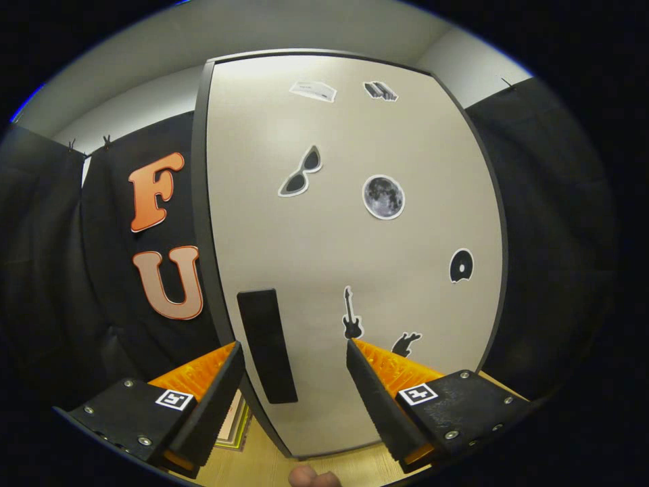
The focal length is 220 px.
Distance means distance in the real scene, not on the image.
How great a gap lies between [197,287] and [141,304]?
28.9cm

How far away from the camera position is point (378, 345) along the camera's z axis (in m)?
0.206

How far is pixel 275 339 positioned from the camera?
0.604ft

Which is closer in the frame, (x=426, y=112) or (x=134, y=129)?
(x=426, y=112)

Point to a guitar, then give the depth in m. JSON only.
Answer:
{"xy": [349, 320], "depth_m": 0.199}

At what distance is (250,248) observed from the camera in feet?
0.596

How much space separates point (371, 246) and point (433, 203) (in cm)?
9.2

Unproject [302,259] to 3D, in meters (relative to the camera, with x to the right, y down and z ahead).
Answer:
(-0.019, 0.016, 0.190)

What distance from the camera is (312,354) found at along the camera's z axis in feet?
0.629

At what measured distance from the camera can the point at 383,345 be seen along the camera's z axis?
0.207 metres

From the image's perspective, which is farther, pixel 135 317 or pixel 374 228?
pixel 135 317

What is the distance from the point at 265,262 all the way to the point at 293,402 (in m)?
0.189

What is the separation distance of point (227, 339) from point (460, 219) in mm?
288

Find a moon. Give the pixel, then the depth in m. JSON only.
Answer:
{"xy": [383, 197], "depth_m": 0.204}

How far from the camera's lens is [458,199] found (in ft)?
0.731

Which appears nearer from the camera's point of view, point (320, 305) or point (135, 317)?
point (320, 305)

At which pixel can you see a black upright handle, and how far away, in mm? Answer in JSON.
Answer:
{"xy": [267, 345], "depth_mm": 182}

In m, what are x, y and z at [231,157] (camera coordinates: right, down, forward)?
(-0.083, -0.094, 0.179)

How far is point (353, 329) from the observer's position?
0.200 meters

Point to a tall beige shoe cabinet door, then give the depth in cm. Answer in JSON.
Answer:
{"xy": [343, 223], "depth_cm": 19.7}

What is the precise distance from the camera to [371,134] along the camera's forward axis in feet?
0.668
